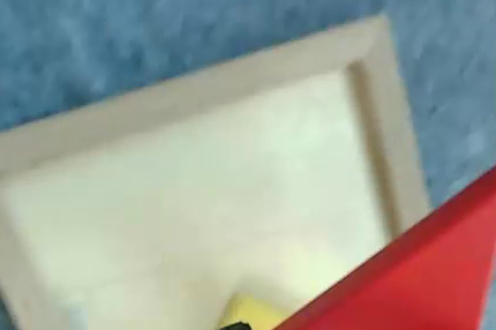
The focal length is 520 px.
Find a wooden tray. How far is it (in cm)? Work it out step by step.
Location: (258, 173)
Edge pixels: (7, 304), (407, 114)
Span in the image = √((407 - 7)² + (304 - 114)²) = 443 px
Actual span ≈ 12.5 cm
Depth = focal length · actual span / span in the image = 520 · 12.5 / 443 = 14.7 cm
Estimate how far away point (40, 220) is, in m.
0.143
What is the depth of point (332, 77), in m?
0.153
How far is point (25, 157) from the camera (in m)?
0.134
